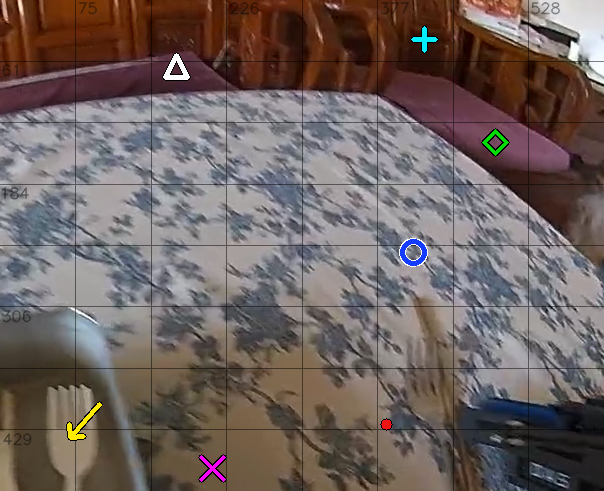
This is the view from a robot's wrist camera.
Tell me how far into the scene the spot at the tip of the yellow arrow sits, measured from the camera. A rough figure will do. About 24 cm.
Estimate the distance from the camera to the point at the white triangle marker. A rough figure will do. About 120 cm.
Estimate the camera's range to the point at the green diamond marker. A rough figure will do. About 114 cm.
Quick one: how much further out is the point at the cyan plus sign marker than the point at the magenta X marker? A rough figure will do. About 135 cm.
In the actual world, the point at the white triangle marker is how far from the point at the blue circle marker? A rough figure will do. About 92 cm.
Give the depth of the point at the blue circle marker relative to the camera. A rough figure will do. About 47 cm.
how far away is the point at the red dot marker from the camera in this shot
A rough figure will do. About 30 cm.
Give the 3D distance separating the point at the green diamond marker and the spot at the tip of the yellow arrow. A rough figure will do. About 112 cm.
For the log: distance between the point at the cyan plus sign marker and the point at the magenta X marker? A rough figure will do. About 162 cm.
